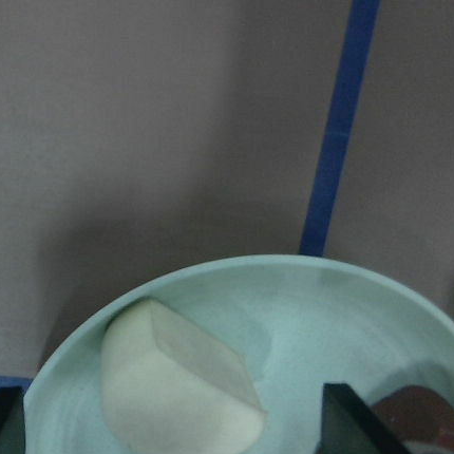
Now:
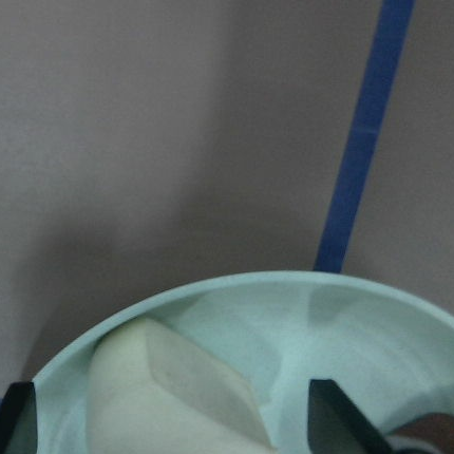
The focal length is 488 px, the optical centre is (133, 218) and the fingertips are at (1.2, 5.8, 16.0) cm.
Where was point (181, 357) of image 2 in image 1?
[182, 333]
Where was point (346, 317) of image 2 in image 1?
[328, 299]
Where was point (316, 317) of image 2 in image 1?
[301, 299]
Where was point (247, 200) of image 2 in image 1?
[238, 196]
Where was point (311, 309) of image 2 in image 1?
[297, 293]
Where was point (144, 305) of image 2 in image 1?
[149, 286]
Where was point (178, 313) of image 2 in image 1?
[179, 296]
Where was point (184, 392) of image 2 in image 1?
[185, 361]
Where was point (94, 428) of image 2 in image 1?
[106, 392]
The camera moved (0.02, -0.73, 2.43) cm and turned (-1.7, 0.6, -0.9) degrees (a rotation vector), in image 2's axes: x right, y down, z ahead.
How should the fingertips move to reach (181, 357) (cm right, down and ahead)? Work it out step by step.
Same point in image 1: (182, 333)
Lens distortion: small
Without the rotation = (182, 333) rotated by (1.7, -0.6, 0.9) degrees = (175, 318)
Disparity in y = 318 − 357 = -39 px
Pixels from centre = 318 − 218 = 100 px
Depth = (focal length × move down − pixels from centre × move ahead) / disparity = (488 × (-0.73) − 100 × 2.43) / (-39) = (-356.24 − 243) / (-39) = -599.24 / (-39) = 15.4 cm
Right of the camera = (x − centre x) × depth / focal length = (181 − 133) × 15.4 / 488 = 1.5 cm
Down from the camera = (y − centre y) × depth / focal length = (357 − 218) × 15.4 / 488 = 4.4 cm
Offset = (right, down, depth) − fingertips = (1.5, 4.4, 15.4) − (1.2, 5.8, 16.0) = (0.3, -1.4, -0.6) cm
If I closed now, would that point be between the fingertips? maybe
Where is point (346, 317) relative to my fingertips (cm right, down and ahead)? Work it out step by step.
Same point in image 1: (328, 299)
Lens distortion: small
Without the rotation = (328, 299) rotated by (1.7, -0.6, 0.9) degrees = (320, 287)
Disparity in y = 287 − 317 = -30 px
Pixels from centre = 287 − 218 = 69 px
Depth = (focal length × move down − pixels from centre × move ahead) / disparity = (488 × (-0.73) − 69 × 2.43) / (-30) = (-356.24 − 167.67) / (-30) = -523.91 / (-30) = 17.5 cm
Right of the camera = (x − centre x) × depth / focal length = (346 − 133) × 17.5 / 488 = 7.6 cm
Down from the camera = (y − centre y) × depth / focal length = (317 − 218) × 17.5 / 488 = 3.6 cm
Offset = (right, down, depth) − fingertips = (7.6, 3.6, 17.5) − (1.2, 5.8, 16.0) = (6.4, -2.2, 1.5) cm
If I closed now, would that point be between the fingertips? no
